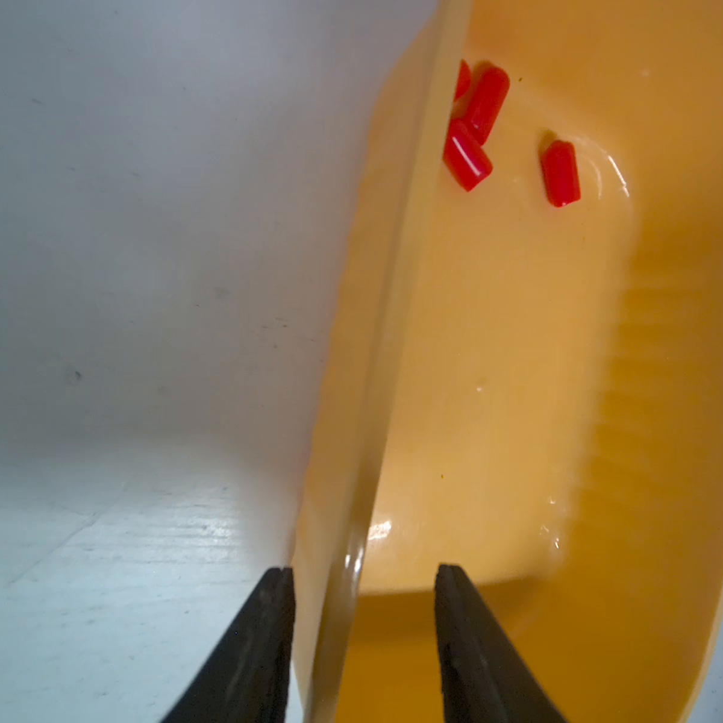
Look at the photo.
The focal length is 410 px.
<question>what's the forward distance to the shallow yellow-orange plastic tray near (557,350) from the fingertips along the approach axis
Round it. Reply in plain English.</question>
<answer>That'd be 10 centimeters.</answer>
<question>how far should the hand go to the side and up or down to be in front of the shallow yellow-orange plastic tray
Round it. Reply in plain English.</question>
<answer>9 centimeters right and 1 centimeter up, roughly.</answer>
